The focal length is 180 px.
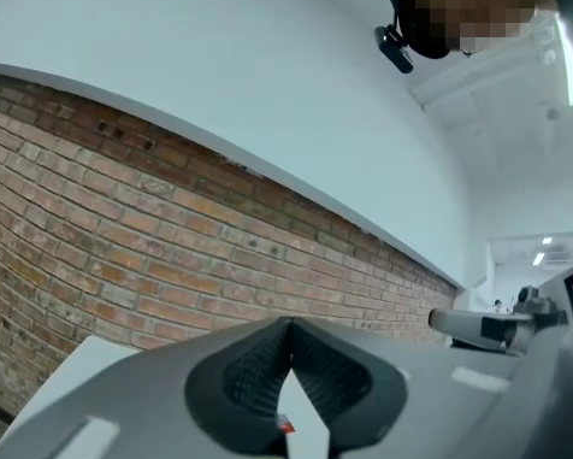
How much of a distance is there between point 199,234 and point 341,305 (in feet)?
2.132

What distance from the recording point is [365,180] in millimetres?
671

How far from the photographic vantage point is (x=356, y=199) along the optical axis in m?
0.638

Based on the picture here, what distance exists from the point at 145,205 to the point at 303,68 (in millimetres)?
749

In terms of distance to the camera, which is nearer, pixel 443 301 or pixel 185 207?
pixel 185 207

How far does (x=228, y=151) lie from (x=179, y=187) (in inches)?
7.19

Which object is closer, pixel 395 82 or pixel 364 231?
pixel 364 231

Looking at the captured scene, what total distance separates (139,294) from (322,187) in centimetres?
64.2

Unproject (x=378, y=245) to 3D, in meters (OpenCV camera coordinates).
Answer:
(0.490, 0.083, 0.899)

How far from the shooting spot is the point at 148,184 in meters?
0.455

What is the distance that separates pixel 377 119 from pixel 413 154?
36.9cm

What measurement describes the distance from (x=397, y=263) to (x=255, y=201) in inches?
36.07

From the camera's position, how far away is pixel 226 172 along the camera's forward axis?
0.567 meters

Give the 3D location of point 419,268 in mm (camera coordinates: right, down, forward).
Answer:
(970, 281, 1127)

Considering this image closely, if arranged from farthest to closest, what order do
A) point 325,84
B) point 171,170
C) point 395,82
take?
point 395,82
point 325,84
point 171,170

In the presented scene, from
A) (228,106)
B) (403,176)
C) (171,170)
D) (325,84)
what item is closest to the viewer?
(228,106)

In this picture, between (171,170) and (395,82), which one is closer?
(171,170)

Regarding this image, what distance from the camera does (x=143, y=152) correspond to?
0.448 m

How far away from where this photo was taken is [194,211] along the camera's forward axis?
515 millimetres

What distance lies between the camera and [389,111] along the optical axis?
0.840 m

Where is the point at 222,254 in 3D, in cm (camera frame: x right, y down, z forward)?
(-20.1, 7.9, 54.5)

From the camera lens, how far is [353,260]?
2.636 feet

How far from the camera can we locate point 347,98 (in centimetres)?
67.2
